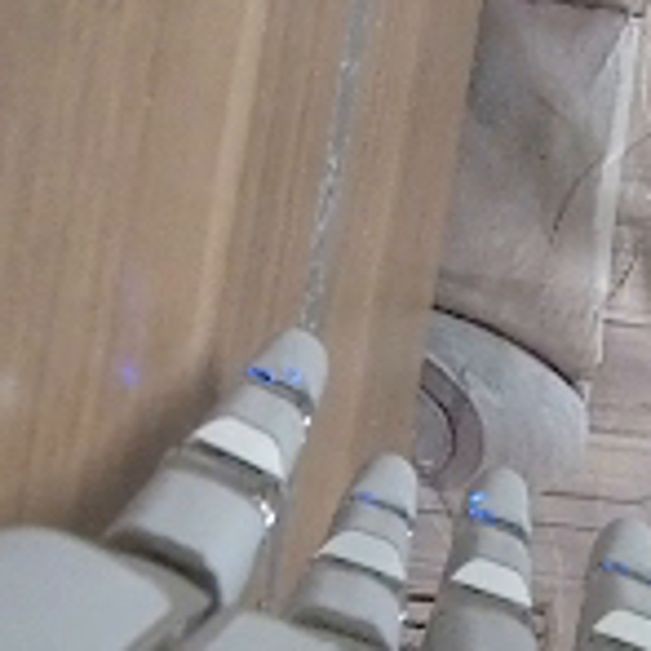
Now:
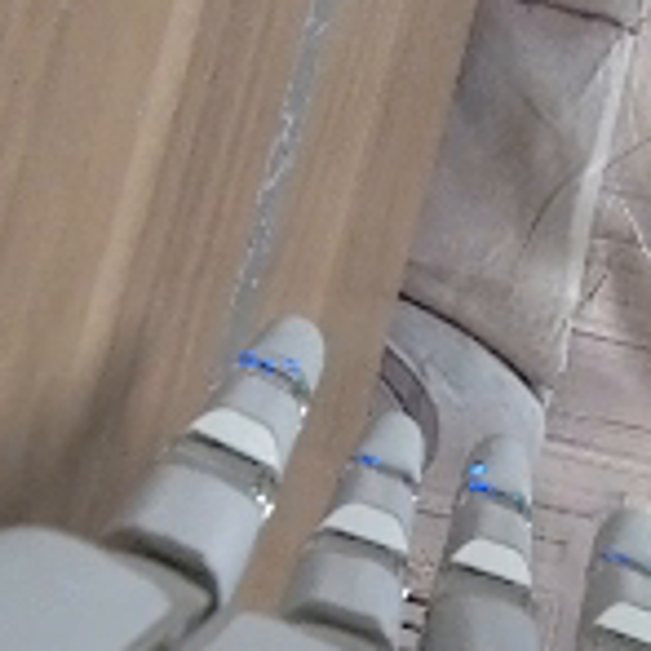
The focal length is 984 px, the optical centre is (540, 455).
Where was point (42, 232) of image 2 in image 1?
[142, 320]
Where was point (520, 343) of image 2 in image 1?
[555, 339]
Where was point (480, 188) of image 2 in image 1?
[502, 189]
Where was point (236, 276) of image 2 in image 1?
[299, 322]
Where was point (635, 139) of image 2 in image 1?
out of view
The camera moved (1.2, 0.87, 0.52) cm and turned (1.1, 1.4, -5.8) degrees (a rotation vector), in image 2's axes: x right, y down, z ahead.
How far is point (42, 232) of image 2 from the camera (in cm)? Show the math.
Same point in image 1: (142, 320)
Lens distortion: small, but non-square pixels can throw off triangulation
Depth by eye: about 15.9 cm
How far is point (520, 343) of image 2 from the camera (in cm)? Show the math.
Same point in image 1: (555, 339)
Lens distortion: small, but non-square pixels can throw off triangulation
Depth by eye: about 56.0 cm
